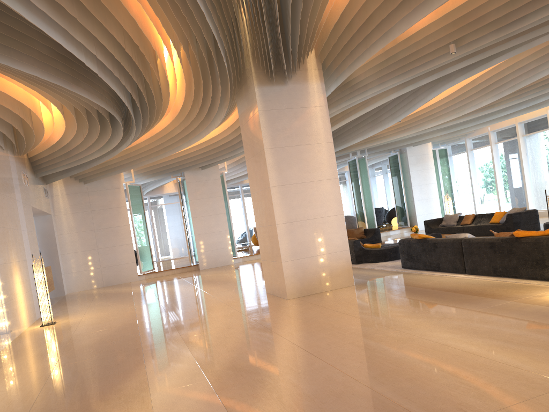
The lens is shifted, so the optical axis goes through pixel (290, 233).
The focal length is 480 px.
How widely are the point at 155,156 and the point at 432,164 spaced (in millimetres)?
12017

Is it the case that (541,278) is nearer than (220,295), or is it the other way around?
(541,278)

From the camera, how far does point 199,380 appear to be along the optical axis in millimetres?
4282

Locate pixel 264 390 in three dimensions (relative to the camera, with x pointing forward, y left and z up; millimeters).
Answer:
(3755, 213, -1242)

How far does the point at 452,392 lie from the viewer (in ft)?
10.4

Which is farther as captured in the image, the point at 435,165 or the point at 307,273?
the point at 435,165

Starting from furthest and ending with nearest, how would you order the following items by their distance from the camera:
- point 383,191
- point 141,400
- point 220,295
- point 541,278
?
point 383,191, point 220,295, point 541,278, point 141,400

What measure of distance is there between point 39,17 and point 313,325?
171 inches

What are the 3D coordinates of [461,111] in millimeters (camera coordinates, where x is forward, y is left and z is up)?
(13700, -4909, 3502)

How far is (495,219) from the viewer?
43.4ft

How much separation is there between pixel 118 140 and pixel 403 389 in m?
8.78

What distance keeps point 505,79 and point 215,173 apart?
32.5ft

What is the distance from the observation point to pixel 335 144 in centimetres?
1690

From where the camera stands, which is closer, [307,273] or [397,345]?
[397,345]

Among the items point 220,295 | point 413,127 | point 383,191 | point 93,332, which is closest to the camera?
point 93,332

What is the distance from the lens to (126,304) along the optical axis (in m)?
10.4

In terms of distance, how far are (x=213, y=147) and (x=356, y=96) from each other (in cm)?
580

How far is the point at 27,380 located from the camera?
206 inches

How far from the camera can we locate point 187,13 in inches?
213

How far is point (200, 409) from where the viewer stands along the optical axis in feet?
11.7

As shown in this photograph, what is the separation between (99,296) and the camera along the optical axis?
12993 mm

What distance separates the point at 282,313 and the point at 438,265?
120 inches

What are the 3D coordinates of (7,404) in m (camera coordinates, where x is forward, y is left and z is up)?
(4.45, 2.66, -1.60)
